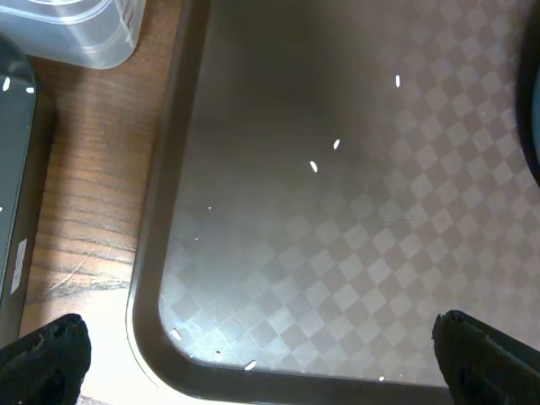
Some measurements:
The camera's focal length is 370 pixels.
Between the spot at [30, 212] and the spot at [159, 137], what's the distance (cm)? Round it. roughly 7 centimeters
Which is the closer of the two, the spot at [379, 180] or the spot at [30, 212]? the spot at [30, 212]
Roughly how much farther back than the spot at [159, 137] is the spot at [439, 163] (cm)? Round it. roughly 3 centimeters
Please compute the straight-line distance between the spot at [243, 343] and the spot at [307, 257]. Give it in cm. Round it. roughly 6 centimeters
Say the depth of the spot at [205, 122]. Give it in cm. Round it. roughly 19 centimeters
